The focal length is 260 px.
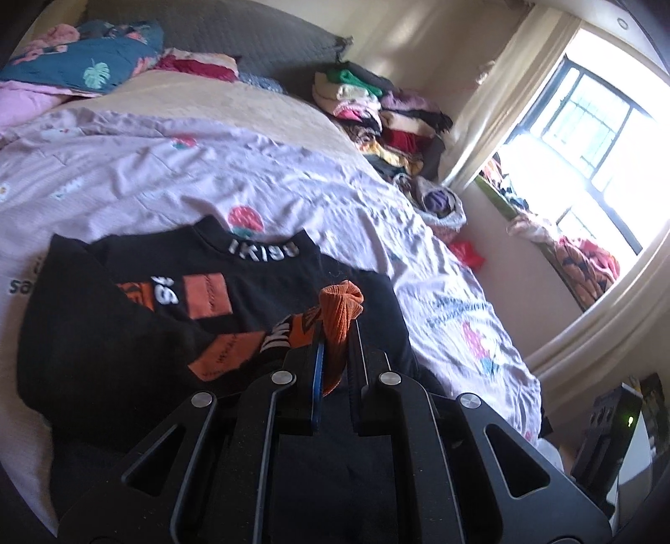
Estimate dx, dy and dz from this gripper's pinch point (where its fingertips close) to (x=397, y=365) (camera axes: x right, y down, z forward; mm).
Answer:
(73, 79, 146)

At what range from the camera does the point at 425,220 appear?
4.769ft

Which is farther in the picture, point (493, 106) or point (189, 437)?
point (493, 106)

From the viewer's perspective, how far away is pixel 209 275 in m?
0.231

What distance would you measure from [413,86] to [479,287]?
239.1 centimetres

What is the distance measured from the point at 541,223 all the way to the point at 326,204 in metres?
1.569

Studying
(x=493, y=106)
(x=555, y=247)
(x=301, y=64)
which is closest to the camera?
(x=555, y=247)

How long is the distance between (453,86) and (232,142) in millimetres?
2191

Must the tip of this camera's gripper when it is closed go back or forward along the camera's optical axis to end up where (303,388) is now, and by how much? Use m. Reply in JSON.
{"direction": "back", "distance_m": 0.058}

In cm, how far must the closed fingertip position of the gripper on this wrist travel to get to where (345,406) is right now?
13.0

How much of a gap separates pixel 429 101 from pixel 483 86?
48.0 centimetres

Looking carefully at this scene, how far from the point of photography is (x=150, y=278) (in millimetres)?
193

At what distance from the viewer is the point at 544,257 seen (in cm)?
122.0

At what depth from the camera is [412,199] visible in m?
1.476

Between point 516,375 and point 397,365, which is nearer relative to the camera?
point 397,365

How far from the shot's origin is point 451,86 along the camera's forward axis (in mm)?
1713

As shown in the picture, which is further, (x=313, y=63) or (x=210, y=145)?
(x=313, y=63)

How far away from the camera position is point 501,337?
476 mm

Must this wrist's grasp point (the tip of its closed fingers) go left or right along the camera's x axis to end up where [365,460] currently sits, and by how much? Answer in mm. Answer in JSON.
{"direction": "right", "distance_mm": 27}

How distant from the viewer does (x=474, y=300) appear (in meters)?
0.506

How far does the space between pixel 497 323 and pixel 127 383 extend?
0.647 m

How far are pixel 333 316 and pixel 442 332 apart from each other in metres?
0.341

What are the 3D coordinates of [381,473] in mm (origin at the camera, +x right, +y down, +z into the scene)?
(41, 184, 172)

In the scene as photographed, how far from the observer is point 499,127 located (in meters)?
1.329

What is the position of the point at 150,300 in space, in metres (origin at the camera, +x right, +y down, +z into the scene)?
(-0.157, 0.029, 0.179)

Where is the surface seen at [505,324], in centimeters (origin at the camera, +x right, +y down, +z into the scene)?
(113.0, 38.2, 140.5)

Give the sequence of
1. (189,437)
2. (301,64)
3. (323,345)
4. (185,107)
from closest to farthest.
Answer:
1. (189,437)
2. (323,345)
3. (185,107)
4. (301,64)
